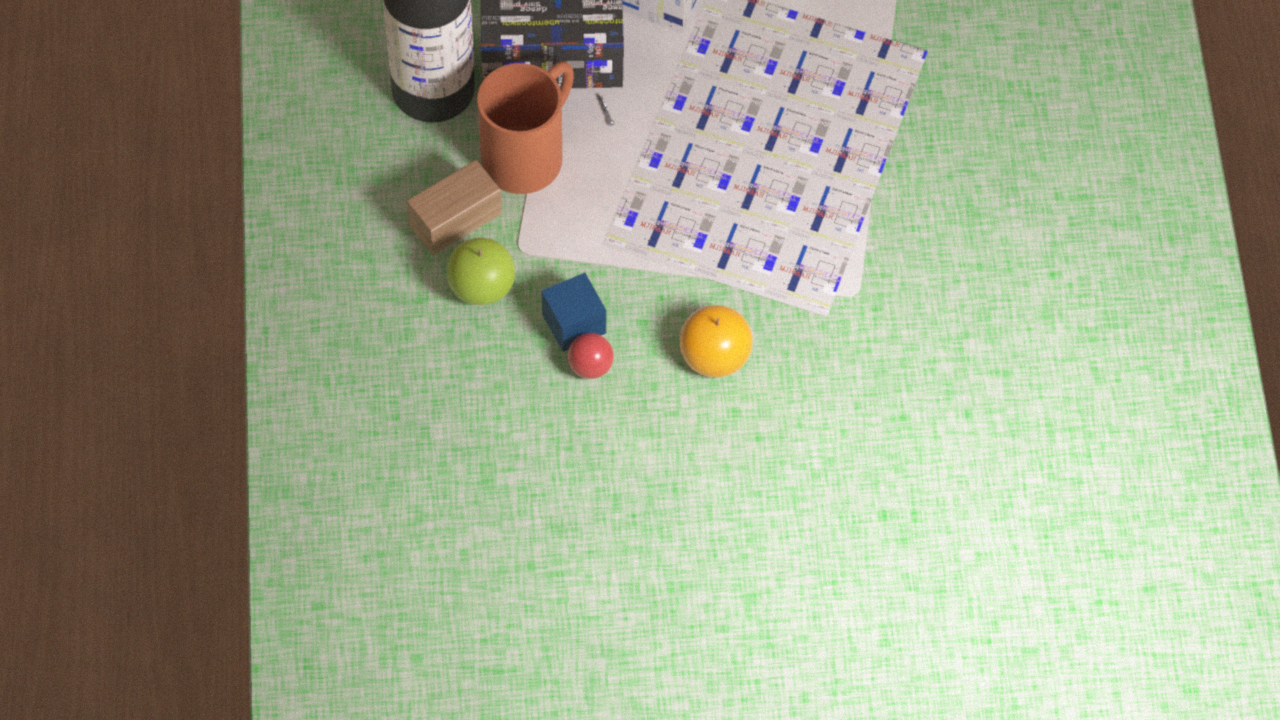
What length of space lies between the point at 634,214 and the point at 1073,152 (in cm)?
40.3

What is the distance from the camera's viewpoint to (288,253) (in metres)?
2.857

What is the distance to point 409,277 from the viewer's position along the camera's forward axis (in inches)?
112.12

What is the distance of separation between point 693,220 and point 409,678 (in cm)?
50.1

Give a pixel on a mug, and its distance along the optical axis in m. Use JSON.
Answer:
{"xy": [523, 125], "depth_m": 2.918}

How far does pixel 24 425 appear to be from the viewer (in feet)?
11.619

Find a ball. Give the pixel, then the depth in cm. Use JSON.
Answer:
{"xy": [590, 356], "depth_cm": 277.1}

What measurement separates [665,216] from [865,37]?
0.877 feet

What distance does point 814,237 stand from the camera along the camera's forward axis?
2.872 metres

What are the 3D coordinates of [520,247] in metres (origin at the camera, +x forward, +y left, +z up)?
(2.862, 0.106, 0.100)

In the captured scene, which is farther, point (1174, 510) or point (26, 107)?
point (26, 107)

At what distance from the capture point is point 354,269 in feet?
9.353

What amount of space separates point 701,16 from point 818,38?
0.361 ft

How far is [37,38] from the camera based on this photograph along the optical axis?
378.1cm

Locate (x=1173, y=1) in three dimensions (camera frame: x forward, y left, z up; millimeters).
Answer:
(3000, -495, 333)

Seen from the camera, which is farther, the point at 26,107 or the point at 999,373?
the point at 26,107

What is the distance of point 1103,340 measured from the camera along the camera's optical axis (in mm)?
2829

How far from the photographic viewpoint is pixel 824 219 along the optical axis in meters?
2.881

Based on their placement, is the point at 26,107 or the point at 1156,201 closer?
the point at 1156,201
